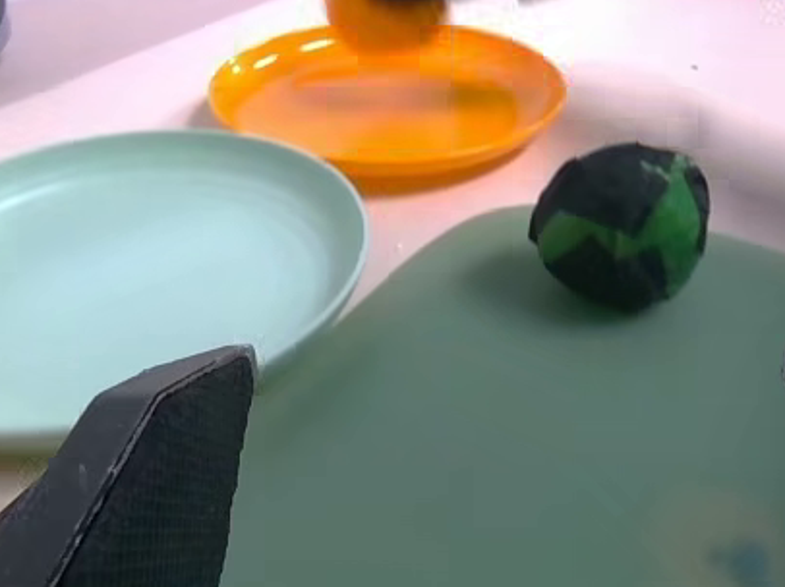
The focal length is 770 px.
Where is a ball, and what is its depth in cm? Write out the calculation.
Location: (623, 223)
Edges: (584, 299), (659, 148)
Apparent span = √((659 − 584)² + (299 − 148)²) = 169 px
Physical span ≈ 5.9 cm
Depth = focal length × physical span ÷ apparent span = 770 × 5.9 ÷ 169 = 26.9 cm
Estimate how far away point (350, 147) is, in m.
0.392
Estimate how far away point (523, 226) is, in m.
0.335
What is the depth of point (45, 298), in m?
0.290
